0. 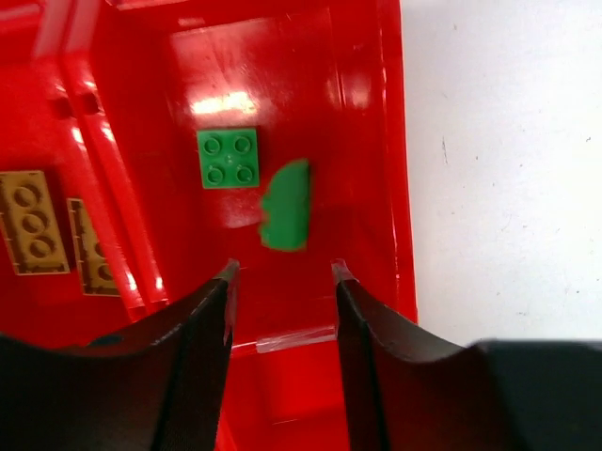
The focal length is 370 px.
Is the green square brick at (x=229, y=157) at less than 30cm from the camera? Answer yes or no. yes
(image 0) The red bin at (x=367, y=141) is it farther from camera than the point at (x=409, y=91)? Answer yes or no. no
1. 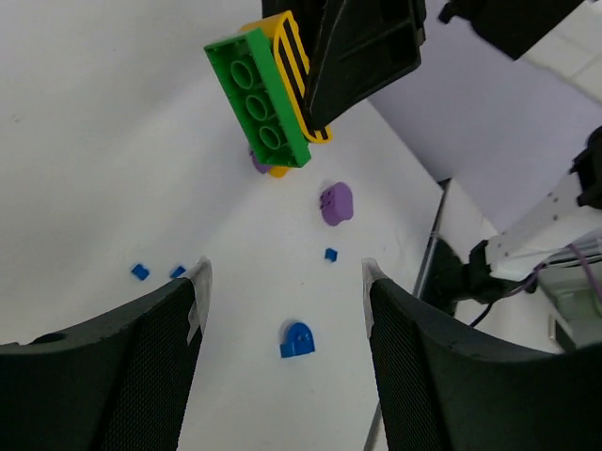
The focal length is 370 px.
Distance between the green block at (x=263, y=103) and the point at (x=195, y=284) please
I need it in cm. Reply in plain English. A string stretched from the green block at (x=263, y=103) to the point at (x=195, y=284) would measure 9cm.
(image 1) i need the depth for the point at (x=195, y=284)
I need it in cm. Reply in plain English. The image puts the point at (x=195, y=284) at a depth of 13cm.
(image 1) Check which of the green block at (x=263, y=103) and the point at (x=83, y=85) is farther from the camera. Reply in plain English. Of the green block at (x=263, y=103) and the point at (x=83, y=85), the more distant from the viewpoint is the point at (x=83, y=85).
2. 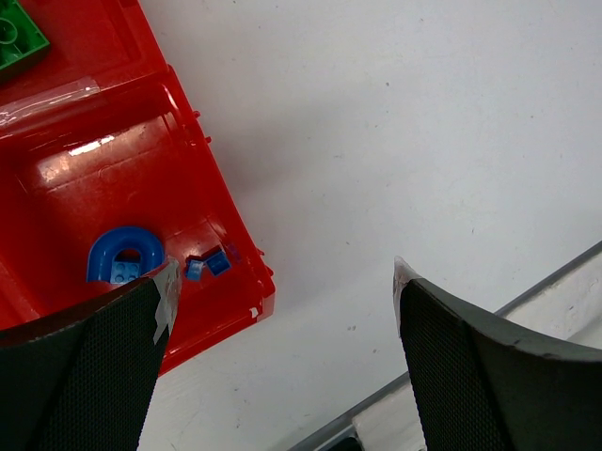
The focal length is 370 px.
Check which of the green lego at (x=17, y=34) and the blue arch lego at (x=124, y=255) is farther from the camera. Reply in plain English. Of the green lego at (x=17, y=34) and the blue arch lego at (x=124, y=255), the one with the larger depth is the blue arch lego.
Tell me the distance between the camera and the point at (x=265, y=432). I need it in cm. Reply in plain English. Relative to the camera, the point at (x=265, y=432) sits at a depth of 34cm.
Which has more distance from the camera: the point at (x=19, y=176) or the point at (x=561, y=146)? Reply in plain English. Depth comparison of the point at (x=561, y=146) and the point at (x=19, y=176): the farther is the point at (x=561, y=146).
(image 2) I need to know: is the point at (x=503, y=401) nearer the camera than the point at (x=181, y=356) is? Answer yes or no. yes
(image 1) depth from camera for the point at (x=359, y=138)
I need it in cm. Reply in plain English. The camera depth at the point at (x=359, y=138) is 69cm.
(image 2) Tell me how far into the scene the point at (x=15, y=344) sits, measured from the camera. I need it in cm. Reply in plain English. In camera coordinates, the point at (x=15, y=344) has a depth of 7cm.
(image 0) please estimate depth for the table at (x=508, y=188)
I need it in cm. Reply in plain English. By my estimate, the table at (x=508, y=188) is 25cm from the camera.
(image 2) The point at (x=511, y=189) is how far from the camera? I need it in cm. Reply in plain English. The range from the camera to the point at (x=511, y=189) is 39cm.
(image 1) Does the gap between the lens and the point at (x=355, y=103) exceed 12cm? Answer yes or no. yes
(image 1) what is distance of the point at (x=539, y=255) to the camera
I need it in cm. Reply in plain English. The distance between the lens and the point at (x=539, y=255) is 49cm.
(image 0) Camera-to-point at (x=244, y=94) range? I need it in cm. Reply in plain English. From where the picture was taken, the point at (x=244, y=94) is about 21cm away.
